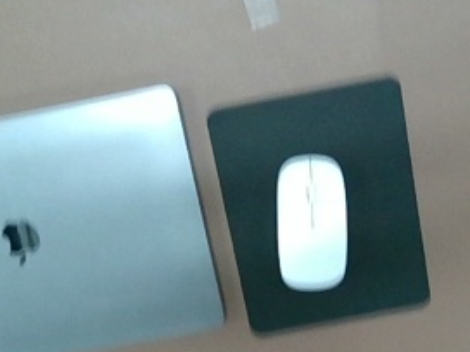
would the mouse be more than 8 cm across
(yes/no) No
In this picture, how far from the camera is the mouse in centimeters? Roughly 56.6 cm
Estimate depth: the laptop. (Unit: centimeters) Roughly 56.9 cm
